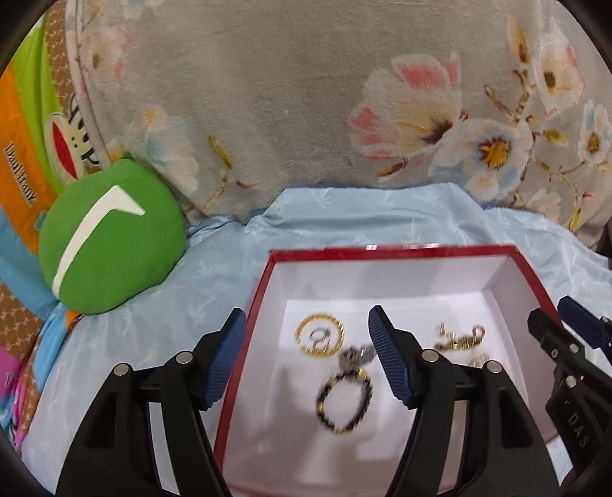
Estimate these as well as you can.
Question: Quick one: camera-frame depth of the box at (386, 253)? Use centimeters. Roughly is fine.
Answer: 26 centimeters

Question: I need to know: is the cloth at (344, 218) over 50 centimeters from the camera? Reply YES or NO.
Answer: NO

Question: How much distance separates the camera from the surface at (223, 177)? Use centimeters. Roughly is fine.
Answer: 40 centimeters

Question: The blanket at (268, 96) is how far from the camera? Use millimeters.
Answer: 286 millimeters

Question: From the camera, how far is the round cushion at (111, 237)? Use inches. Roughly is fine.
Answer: 12 inches

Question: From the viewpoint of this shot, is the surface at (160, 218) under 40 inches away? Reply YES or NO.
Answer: YES

